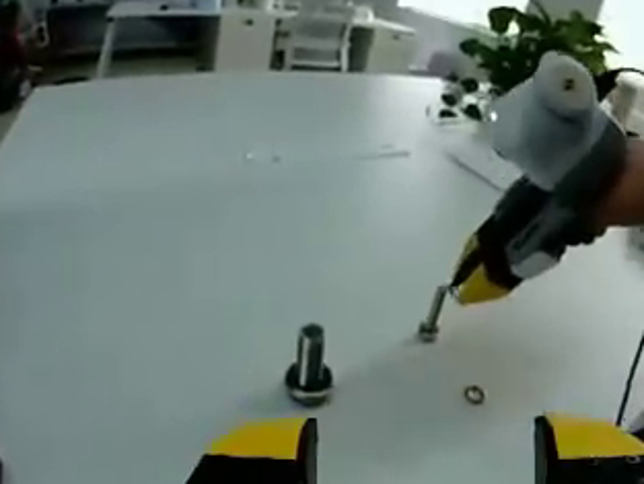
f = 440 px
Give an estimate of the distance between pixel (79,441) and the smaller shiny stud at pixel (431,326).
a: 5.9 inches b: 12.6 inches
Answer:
b
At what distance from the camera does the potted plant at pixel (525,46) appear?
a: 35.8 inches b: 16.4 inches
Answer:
a
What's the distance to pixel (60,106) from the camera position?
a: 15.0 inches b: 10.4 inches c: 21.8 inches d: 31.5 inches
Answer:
d
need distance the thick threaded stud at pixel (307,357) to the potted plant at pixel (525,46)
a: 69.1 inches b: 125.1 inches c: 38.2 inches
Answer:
c
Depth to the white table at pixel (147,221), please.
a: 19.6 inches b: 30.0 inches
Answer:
a
